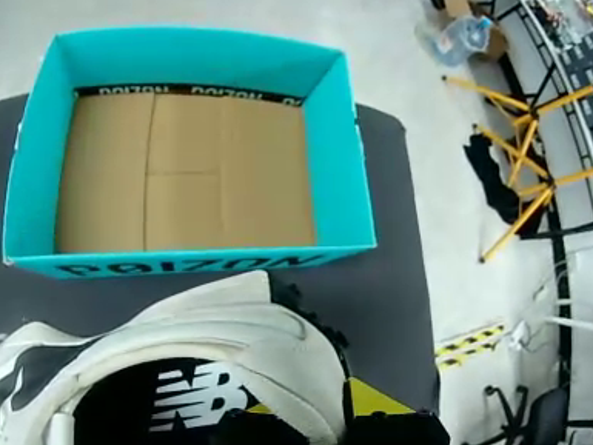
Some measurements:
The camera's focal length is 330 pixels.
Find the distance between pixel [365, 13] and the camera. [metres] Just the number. 1.88
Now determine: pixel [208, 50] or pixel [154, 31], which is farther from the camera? pixel [208, 50]
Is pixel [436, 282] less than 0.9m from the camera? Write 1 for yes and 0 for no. 0
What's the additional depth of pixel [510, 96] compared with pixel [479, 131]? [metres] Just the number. 0.33
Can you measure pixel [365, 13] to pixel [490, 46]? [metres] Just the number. 1.18
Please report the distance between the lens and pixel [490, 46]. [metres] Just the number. 2.13
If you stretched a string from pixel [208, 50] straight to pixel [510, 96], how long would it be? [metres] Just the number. 2.97
